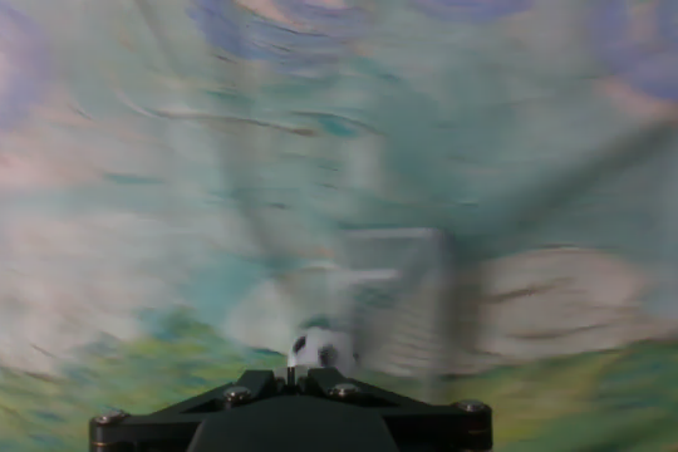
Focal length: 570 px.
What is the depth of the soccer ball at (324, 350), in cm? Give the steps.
Real size ≈ 3.2 cm
Edge pixels: (293, 345), (355, 355)
Size in pixels = √((355 - 293)² + (355 - 345)²) = 63 px
Distance = focal length × real size / size in pixels = 570 × 3.2 / 63 = 29.0 cm
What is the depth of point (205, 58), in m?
0.26
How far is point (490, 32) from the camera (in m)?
0.26
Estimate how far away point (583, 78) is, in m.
0.27
